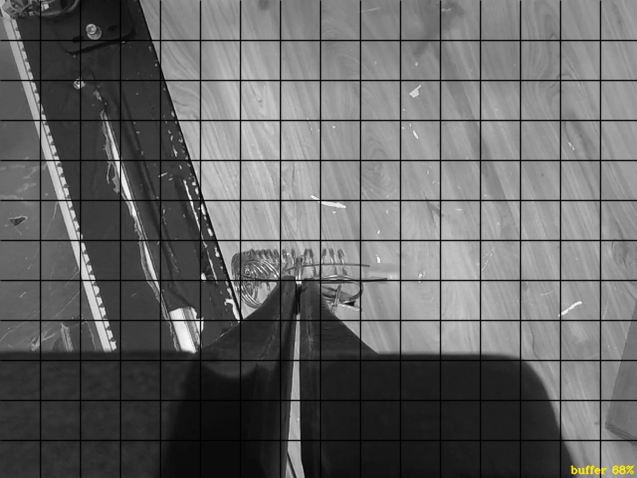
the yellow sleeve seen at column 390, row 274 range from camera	36.4 cm
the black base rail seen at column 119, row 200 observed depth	36.5 cm
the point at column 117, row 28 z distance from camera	37.0 cm
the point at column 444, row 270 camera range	36.4 cm
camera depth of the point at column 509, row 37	37.8 cm
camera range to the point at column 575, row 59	37.7 cm
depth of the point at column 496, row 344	36.1 cm
